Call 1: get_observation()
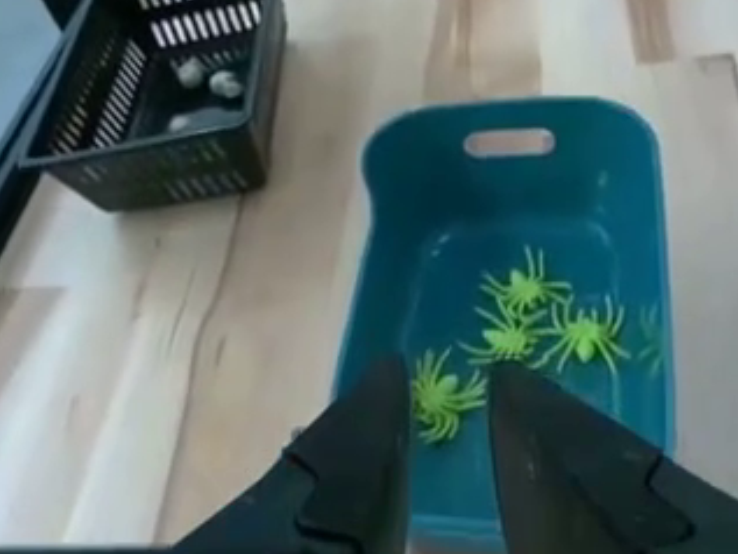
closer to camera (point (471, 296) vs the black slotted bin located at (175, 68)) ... point (471, 296)
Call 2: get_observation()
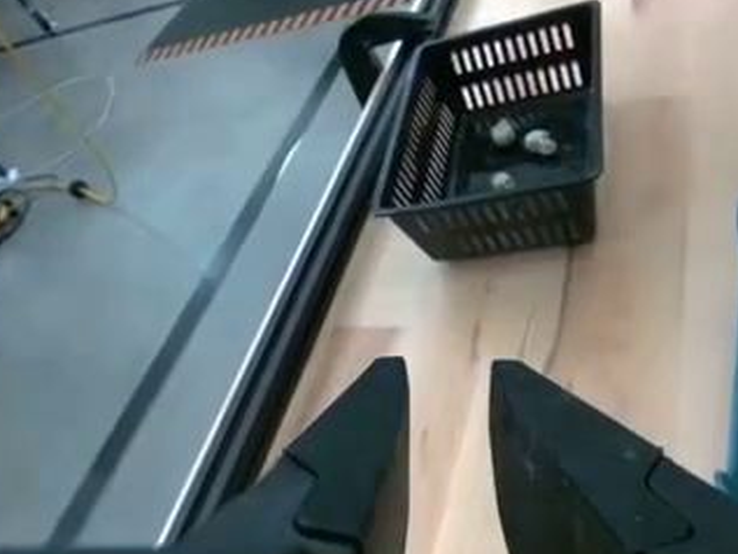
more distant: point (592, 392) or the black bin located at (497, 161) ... the black bin located at (497, 161)
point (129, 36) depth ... 3490 mm
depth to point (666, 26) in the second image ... 465 mm
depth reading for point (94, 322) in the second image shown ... 2031 mm
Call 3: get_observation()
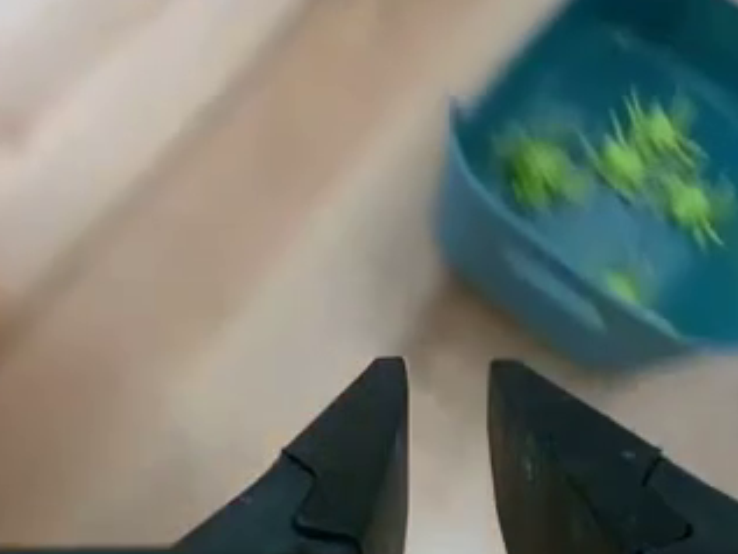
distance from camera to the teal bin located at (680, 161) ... 268 mm
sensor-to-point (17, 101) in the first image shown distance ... 2047 mm
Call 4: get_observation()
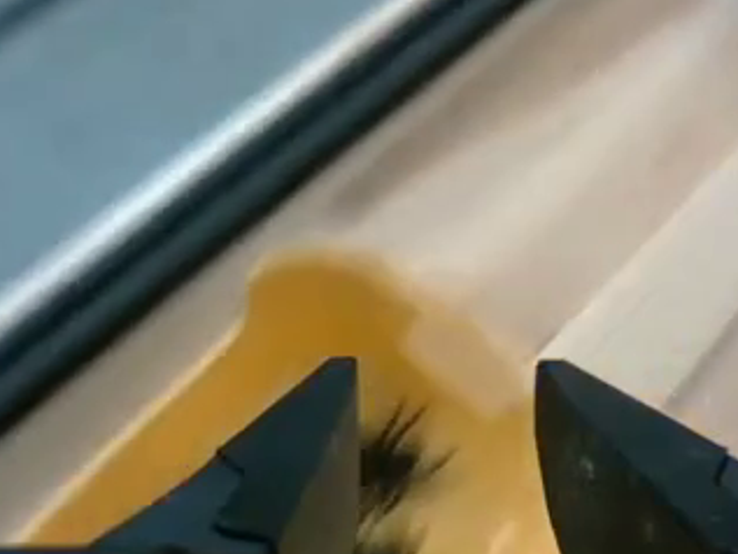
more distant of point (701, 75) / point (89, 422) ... point (701, 75)
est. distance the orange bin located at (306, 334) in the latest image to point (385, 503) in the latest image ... 53 mm
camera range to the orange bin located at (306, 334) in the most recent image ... 208 mm
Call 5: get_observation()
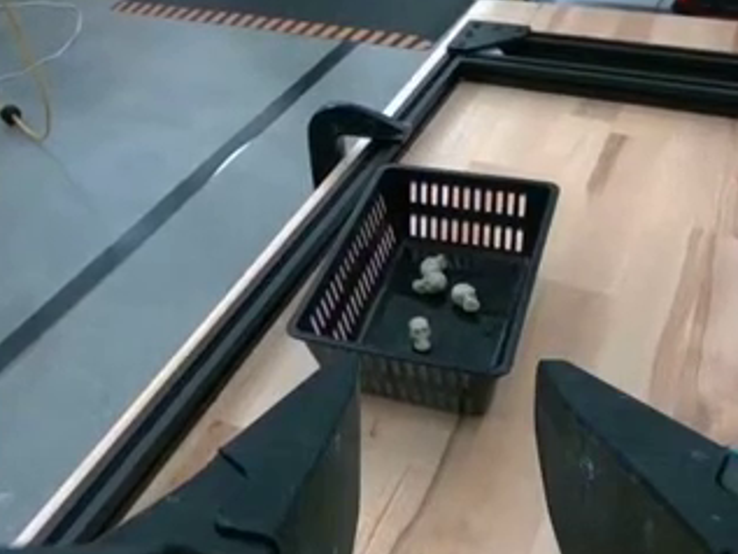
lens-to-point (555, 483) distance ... 95 mm
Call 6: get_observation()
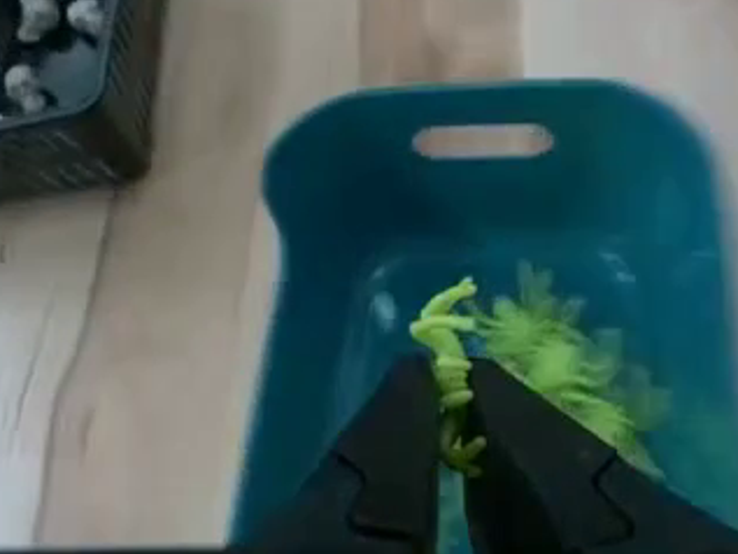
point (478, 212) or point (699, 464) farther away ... point (478, 212)
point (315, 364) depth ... 199 mm
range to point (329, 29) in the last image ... 279 mm
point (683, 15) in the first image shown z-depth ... 363 mm
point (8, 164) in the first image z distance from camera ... 400 mm
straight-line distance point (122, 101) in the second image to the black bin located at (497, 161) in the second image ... 2855 mm
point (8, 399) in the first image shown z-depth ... 327 mm
